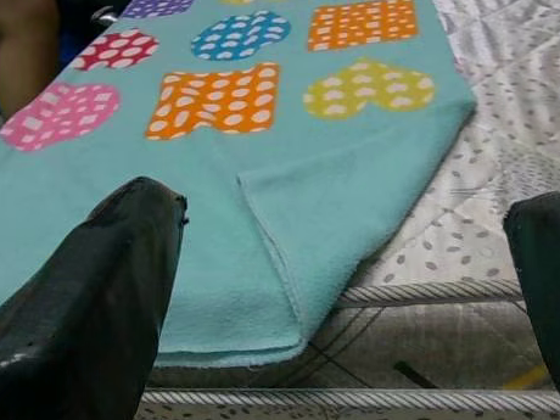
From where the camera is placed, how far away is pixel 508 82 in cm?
46.4

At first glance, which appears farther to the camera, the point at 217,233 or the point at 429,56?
the point at 429,56

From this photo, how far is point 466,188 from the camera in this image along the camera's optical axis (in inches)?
14.30

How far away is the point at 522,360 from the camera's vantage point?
0.959ft

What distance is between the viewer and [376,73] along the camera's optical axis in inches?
20.15

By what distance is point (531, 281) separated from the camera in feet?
0.30

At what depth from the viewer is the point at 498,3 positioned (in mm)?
605

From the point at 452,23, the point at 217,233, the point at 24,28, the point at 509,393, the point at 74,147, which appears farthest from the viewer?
the point at 24,28

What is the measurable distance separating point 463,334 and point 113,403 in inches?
10.38

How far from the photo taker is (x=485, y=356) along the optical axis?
11.66 inches

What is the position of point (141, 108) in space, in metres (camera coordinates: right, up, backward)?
(-0.147, 0.108, -0.536)

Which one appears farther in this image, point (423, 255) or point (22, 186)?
point (22, 186)

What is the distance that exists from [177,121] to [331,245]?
247 millimetres

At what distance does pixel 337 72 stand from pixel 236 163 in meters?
0.18

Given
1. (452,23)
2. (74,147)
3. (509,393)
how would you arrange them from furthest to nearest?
(452,23), (74,147), (509,393)

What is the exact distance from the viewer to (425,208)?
355 millimetres

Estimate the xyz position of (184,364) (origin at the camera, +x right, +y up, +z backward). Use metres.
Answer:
(-0.060, -0.097, -0.323)

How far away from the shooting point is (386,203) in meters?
0.35

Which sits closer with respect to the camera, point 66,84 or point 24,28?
point 66,84

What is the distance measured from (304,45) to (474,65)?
7.97 inches

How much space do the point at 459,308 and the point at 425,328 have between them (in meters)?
0.02

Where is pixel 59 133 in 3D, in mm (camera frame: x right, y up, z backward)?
(-227, 80, -523)

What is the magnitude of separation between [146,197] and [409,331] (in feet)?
0.81
